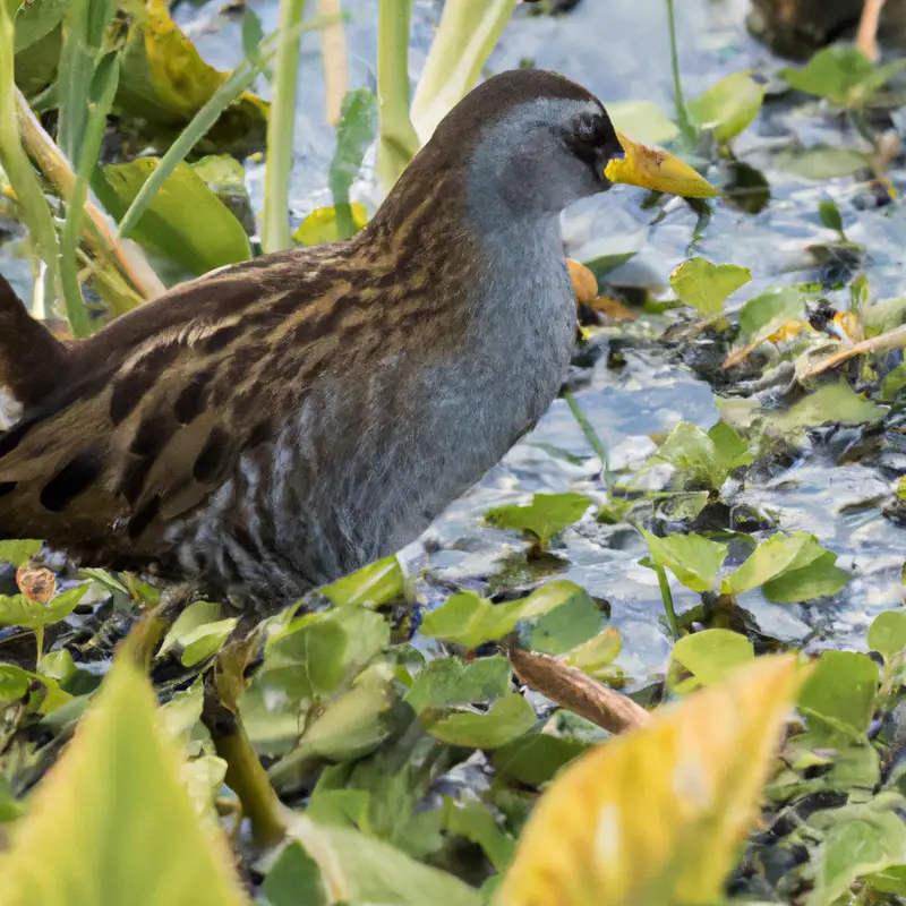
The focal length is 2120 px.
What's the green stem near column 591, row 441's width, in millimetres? 2 mm
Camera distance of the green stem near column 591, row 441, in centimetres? 38.8 cm
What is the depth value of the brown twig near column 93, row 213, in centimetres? 40.6 cm
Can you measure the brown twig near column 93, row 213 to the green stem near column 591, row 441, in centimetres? 10.6 cm
